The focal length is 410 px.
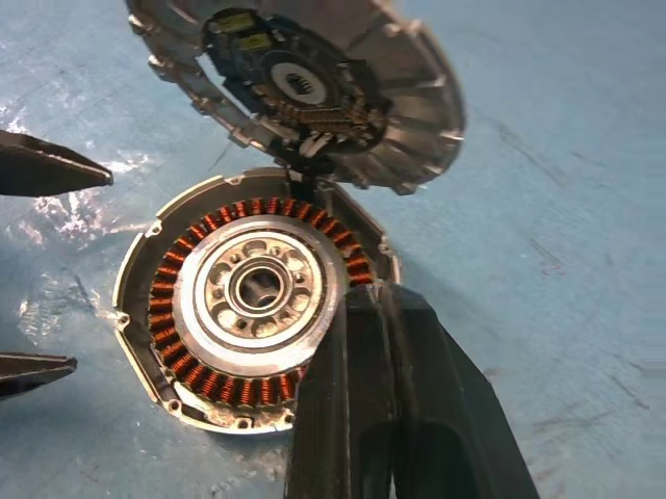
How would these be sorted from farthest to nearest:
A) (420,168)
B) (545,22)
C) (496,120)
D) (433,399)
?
(545,22), (496,120), (420,168), (433,399)

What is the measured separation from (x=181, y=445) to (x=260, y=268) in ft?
0.229

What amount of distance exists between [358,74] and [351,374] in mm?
71

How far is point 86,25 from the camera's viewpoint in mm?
258

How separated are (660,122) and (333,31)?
0.755 ft

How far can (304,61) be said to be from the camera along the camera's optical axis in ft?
0.348

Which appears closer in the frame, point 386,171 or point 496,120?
point 386,171

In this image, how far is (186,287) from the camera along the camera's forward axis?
0.495 feet

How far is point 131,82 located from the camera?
0.775ft

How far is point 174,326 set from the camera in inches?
5.79

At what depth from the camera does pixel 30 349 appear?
166 mm

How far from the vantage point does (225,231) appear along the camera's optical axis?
0.522 feet

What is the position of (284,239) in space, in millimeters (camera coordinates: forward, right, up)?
(156, -16, 4)

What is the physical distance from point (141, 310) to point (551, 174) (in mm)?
202

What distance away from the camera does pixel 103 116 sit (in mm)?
225

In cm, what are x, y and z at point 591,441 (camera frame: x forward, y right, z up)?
(15.2, 9.9, -7.2)

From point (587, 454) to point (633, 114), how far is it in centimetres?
18.8

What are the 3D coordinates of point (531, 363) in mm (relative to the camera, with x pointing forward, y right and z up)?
(162, 81, -45)

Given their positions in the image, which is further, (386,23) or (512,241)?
(512,241)

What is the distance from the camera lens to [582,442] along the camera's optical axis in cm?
15.2

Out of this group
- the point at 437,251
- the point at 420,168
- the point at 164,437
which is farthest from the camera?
the point at 437,251

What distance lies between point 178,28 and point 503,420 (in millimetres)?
117

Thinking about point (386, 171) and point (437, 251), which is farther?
point (437, 251)
